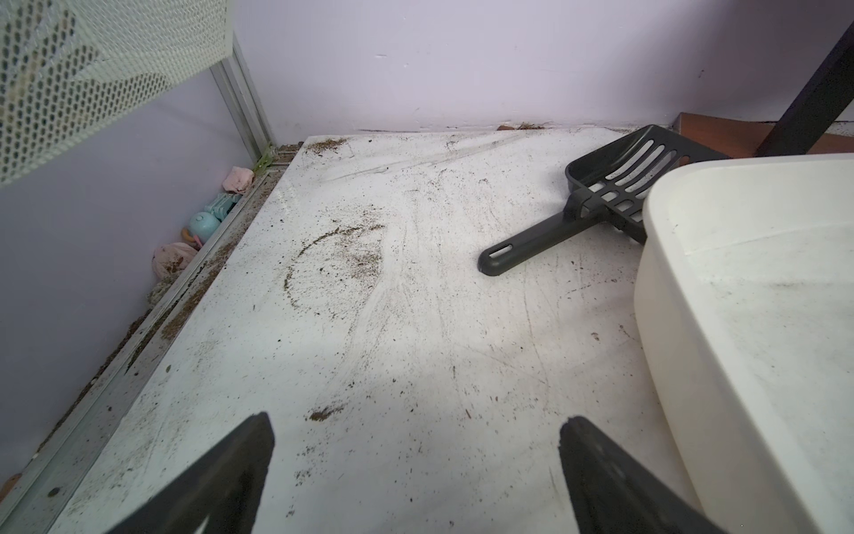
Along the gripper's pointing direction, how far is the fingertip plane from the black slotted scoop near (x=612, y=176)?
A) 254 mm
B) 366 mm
A
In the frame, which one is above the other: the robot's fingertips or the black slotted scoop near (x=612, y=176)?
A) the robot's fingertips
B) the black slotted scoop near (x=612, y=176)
B
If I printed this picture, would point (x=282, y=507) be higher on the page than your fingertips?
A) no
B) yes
A
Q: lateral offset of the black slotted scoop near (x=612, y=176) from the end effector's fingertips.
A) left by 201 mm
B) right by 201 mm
B
